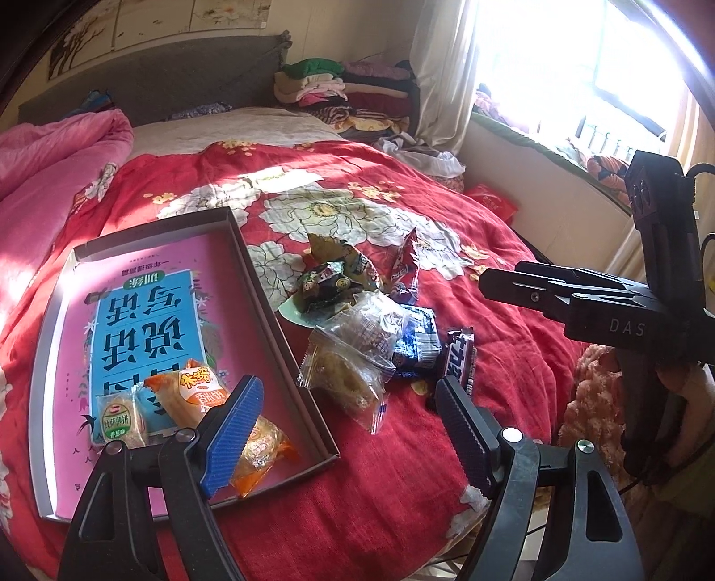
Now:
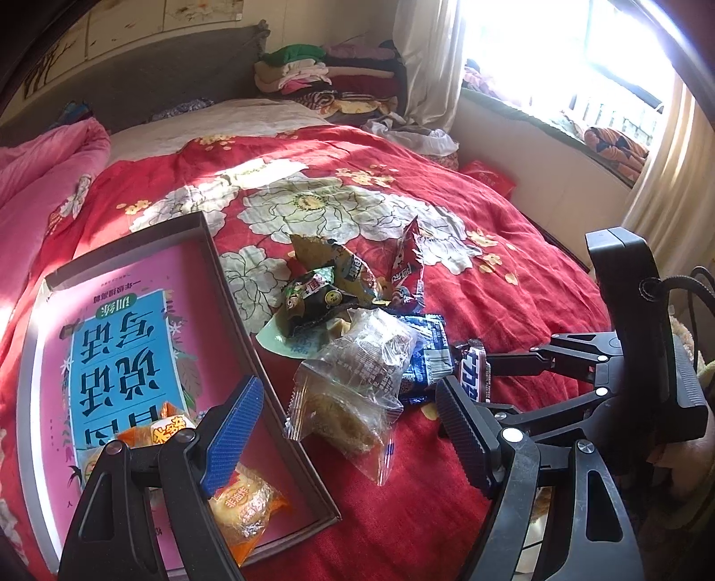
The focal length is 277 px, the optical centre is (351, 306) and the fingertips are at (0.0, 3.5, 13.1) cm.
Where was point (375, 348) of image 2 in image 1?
[375, 317]
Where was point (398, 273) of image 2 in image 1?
[397, 272]
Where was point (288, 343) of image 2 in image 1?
[303, 316]
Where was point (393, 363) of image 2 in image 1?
[389, 330]
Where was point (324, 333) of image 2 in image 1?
[333, 312]
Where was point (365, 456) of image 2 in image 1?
[362, 413]
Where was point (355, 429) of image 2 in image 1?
[355, 385]
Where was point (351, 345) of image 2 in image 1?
[357, 314]
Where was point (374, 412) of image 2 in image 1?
[372, 371]
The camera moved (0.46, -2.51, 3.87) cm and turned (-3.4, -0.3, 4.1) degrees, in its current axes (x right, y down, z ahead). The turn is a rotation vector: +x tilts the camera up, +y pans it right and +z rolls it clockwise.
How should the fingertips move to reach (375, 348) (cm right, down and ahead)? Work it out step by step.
Match in image 1: (375, 317)
Lens distortion: small
Without the rotation = (375, 317) rotated by (3.4, 0.3, -4.1) degrees = (377, 299)
Parallax in y = 299 - 348 = -49 px
Pixels from centre = 299 - 306 = -7 px
Depth = (focal length * move down - pixels from centre * move ahead) / parallax = (277 * (-2.51) - (-7) * 3.87) / (-49) = (-695.27 - (-27.09)) / (-49) = -668.18 / (-49) = 13.6 cm
Right of the camera = (x - centre x) * depth / focal length = (375 - 351) * 13.6 / 277 = 1.2 cm
Down from the camera = (y - centre y) * depth / focal length = (348 - 306) * 13.6 / 277 = 2.1 cm
Offset = (right, down, depth) - fingertips = (1.2, 2.1, 13.6) - (0.0, 3.5, 13.1) = (1.2, -1.4, 0.5) cm
Between the fingers? maybe
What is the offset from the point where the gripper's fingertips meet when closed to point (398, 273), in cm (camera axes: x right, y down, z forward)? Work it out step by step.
Match in image 1: (397, 272)
Lens distortion: small
Without the rotation = (397, 272) rotated by (3.4, 0.3, -4.1) degrees = (396, 252)
Parallax in y = 252 - 273 = -21 px
Pixels from centre = 252 - 306 = -54 px
Depth = (focal length * move down - pixels from centre * move ahead) / parallax = (277 * (-2.51) - (-54) * 3.87) / (-21) = (-695.27 - (-208.98)) / (-21) = -486.29 / (-21) = 23.2 cm
Right of the camera = (x - centre x) * depth / focal length = (398 - 351) * 23.2 / 277 = 3.9 cm
Down from the camera = (y - centre y) * depth / focal length = (273 - 306) * 23.2 / 277 = -2.8 cm
Offset = (right, down, depth) - fingertips = (3.9, -2.8, 23.2) - (0.0, 3.5, 13.1) = (3.9, -6.3, 10.1) cm
Between the fingers? no
